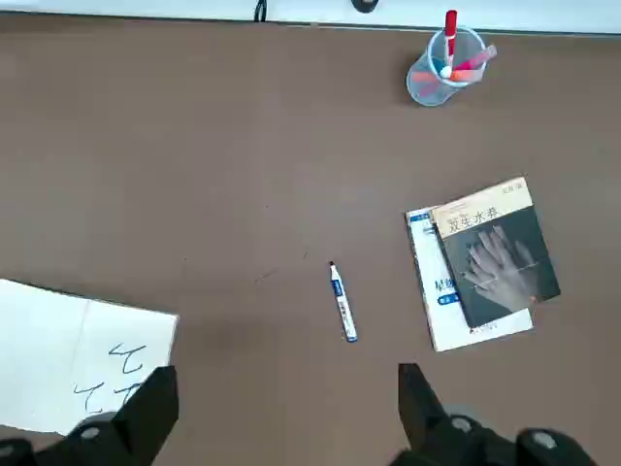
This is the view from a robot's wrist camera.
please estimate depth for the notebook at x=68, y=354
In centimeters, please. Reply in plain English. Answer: About 58 cm from the camera.
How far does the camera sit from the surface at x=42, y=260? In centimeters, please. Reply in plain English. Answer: That's 59 cm.
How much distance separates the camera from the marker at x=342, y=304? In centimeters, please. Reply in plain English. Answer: 61 cm.
